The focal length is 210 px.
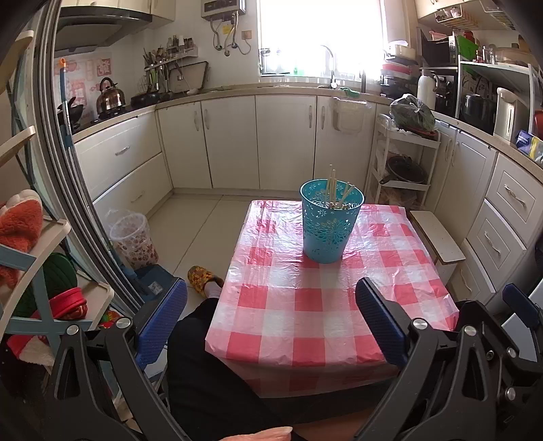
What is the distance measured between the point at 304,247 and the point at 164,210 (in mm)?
1327

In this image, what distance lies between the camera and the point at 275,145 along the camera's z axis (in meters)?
1.279

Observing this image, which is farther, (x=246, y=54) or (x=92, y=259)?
(x=246, y=54)

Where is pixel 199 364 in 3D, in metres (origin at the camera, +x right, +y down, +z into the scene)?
(-0.124, 0.253, 0.286)

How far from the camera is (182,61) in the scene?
1374mm

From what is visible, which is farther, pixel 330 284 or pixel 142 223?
pixel 142 223

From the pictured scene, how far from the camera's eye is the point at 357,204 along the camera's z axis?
0.414 m

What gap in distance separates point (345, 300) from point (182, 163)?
146.9 centimetres

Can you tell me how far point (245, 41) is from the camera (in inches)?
49.83

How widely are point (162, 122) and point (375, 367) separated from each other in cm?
170.0

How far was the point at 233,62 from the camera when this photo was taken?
1.389m

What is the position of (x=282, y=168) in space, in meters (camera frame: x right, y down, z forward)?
(0.085, -0.345, 1.372)

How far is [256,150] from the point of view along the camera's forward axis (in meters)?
1.320

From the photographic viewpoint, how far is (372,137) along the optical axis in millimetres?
1121

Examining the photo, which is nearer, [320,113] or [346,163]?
[320,113]

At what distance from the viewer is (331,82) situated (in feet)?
4.310

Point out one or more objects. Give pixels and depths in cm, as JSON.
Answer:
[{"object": "patterned slipper", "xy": [204, 276], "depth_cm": 84.8}]

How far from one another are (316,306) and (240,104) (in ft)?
3.961
